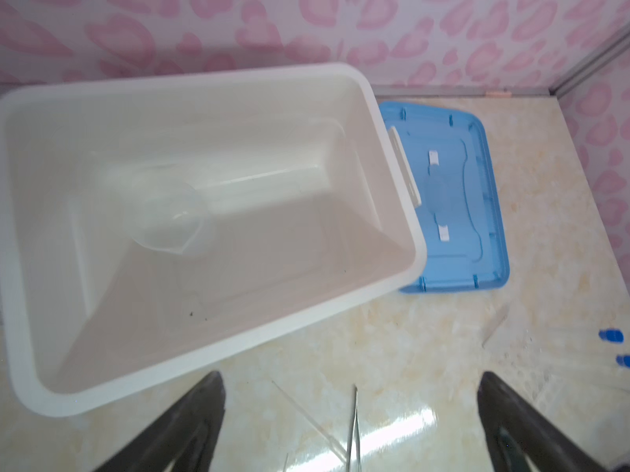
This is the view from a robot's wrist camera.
up-down alignment to the white bin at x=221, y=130, tool frame: Up: 2.0 inches
the white bin sideways distance from gripper: Left: 5.6 inches
the white bin forward offset from the jaw tips along the tool axis: 10.3 inches
